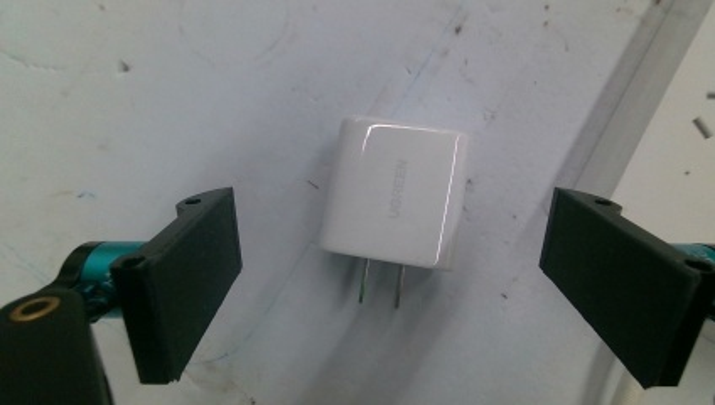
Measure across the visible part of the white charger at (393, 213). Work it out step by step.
Actual size ≈ 4.3 cm
Opposite edges: (328, 202), (457, 225)
Size in pixels = sqrt((457 - 328)^2 + (225 - 202)^2) = 131 px
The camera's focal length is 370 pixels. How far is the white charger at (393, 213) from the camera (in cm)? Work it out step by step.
Distance from the camera = focal length * actual size / size in pixels = 370 * 4.3 / 131 = 12.1 cm
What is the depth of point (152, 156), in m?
0.153
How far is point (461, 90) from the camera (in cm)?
15.5
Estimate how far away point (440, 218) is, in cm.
11.7
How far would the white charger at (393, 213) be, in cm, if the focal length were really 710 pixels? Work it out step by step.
Distance from the camera = focal length * actual size / size in pixels = 710 * 4.3 / 131 = 23.3 cm
